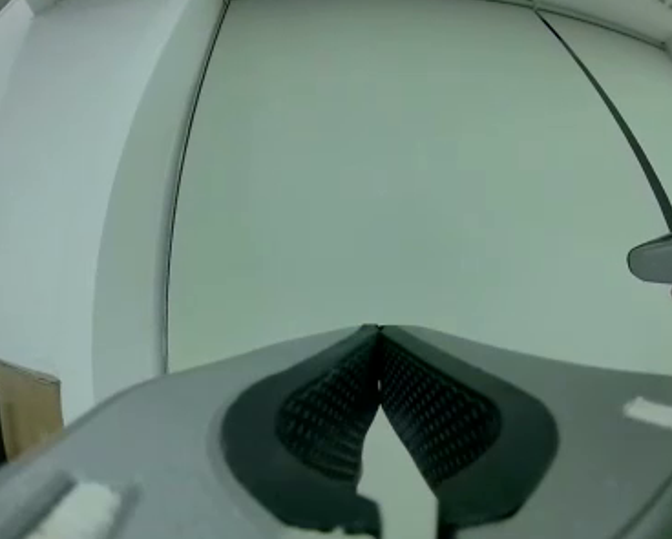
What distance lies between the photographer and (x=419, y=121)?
702mm

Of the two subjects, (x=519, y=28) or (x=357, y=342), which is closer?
(x=357, y=342)

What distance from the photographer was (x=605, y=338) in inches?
22.69

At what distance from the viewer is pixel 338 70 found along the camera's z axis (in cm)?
74.6

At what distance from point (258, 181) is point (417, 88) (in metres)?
0.58

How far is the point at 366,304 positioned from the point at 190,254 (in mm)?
435

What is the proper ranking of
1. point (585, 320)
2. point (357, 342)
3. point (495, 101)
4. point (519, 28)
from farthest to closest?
point (519, 28), point (495, 101), point (585, 320), point (357, 342)

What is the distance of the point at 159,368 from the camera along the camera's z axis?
604 millimetres

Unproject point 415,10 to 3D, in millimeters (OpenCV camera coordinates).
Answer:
(326, -1106, 812)

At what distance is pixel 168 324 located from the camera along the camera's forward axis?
24.81 inches

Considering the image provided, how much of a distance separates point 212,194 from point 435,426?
73.2 centimetres

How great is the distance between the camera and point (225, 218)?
2.193 feet

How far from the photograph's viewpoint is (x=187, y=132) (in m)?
0.72

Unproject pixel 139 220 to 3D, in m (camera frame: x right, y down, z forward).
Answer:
(-0.449, -0.089, 0.565)

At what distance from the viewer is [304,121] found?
71.1cm

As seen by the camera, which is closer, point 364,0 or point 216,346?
point 216,346

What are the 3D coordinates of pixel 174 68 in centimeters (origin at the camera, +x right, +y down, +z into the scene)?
(-50.5, -55.5, 61.9)

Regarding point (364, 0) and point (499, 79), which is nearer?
point (499, 79)

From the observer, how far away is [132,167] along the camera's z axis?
20.61 inches

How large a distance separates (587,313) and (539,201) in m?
0.34

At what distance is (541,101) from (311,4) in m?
1.05

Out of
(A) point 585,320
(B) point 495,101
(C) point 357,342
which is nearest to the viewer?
(C) point 357,342

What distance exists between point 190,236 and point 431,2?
1390 millimetres
